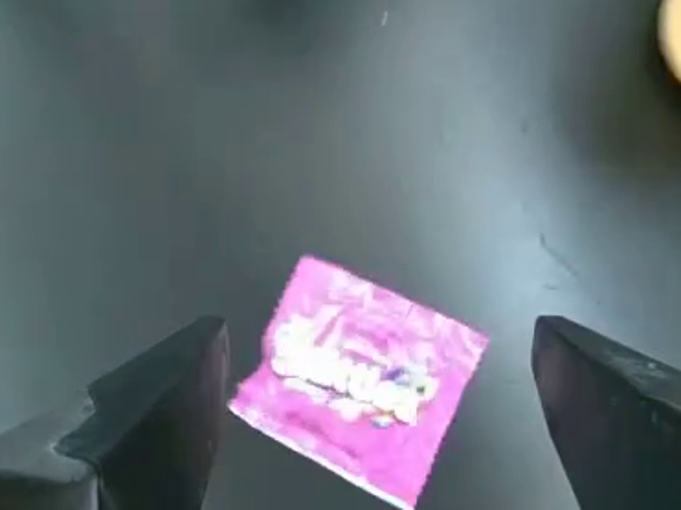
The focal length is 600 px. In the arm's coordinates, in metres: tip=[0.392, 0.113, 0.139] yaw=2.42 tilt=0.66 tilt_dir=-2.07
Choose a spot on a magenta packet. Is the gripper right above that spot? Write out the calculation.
Magenta packet: at (358, 375)
Going straight down, the gripper lands at: (406, 384)
Offset right in the image ≈ -0.019 m
Offset up in the image ≈ 0.003 m
Image right, in the arm's axes = (cos(yaw), sin(yaw)) = (cos(2.42), sin(2.42)) = (-0.751, 0.661)
Image up, in the arm's axes = (-sin(yaw), cos(yaw)) = (-0.661, -0.751)
Move = offset right × image right + offset up × image up = -0.019 × (-0.751, 0.661) + 0.003 × (-0.661, -0.751) = (0.012, -0.015) m
Goal = tip + move = (0.392, 0.113) + (0.012, -0.015) = (0.404, 0.098) m
Length of the move = √(0.012² + (-0.015)²) = 0.019 m
Lined up (within 0.02 m)? 0.019 < 0.02, so yes
